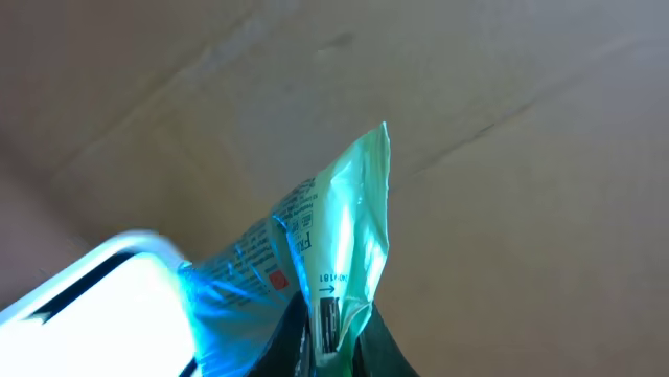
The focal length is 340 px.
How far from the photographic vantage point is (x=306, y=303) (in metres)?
0.082

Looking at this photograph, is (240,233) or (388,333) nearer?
(388,333)

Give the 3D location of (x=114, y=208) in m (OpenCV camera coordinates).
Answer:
(-0.172, 0.017, 0.267)

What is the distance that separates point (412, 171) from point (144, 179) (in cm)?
20.0

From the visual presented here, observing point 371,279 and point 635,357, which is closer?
point 371,279

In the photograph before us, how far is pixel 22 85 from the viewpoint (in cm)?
23.2

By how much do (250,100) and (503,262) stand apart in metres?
0.228

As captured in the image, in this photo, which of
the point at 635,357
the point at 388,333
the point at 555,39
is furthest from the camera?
the point at 635,357

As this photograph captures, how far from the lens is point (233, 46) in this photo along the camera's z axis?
0.218 meters

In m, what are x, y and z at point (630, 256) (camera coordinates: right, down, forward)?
(0.227, 0.052, 0.255)

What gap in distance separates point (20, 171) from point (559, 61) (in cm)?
36.1

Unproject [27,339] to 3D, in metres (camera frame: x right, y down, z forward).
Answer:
(-0.120, 0.060, 0.133)

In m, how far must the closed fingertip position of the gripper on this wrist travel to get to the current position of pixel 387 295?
0.207

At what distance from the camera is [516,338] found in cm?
29.7

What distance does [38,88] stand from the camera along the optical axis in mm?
233

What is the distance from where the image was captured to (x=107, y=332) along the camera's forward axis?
0.501 feet

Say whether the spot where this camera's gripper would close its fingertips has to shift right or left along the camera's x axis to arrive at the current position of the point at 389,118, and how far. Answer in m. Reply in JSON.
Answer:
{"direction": "right", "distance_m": 0.040}

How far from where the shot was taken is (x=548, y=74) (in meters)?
0.212

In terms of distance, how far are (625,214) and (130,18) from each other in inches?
14.37

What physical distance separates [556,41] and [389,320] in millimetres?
243

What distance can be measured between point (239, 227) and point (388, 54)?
0.168 meters

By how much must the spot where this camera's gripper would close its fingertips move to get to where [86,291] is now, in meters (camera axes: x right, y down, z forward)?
(-0.111, 0.013, 0.058)

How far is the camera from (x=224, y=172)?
252mm

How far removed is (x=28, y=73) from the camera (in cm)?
23.0

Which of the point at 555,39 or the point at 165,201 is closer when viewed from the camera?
the point at 555,39

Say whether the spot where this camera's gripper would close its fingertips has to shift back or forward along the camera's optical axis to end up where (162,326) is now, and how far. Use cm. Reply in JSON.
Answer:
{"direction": "forward", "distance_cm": 7.5}

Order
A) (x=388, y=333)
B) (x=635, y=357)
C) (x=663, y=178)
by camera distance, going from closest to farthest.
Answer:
(x=388, y=333), (x=663, y=178), (x=635, y=357)
